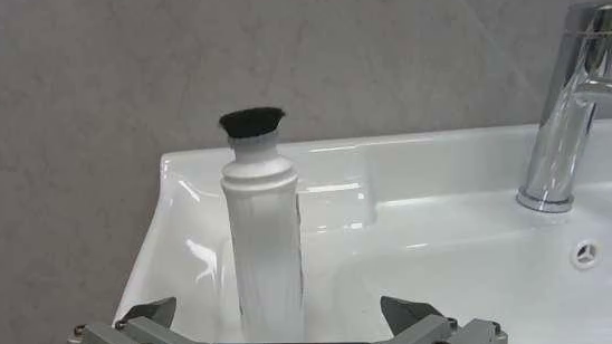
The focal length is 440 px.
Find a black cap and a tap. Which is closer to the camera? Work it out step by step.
Black cap: at (256, 121), depth: about 20.8 cm
Tap: at (581, 84), depth: about 38.2 cm
Comparison: 20.8 < 38.2
Closer: black cap
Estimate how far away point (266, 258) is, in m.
0.224
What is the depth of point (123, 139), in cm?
45.5
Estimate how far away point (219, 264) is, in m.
0.381
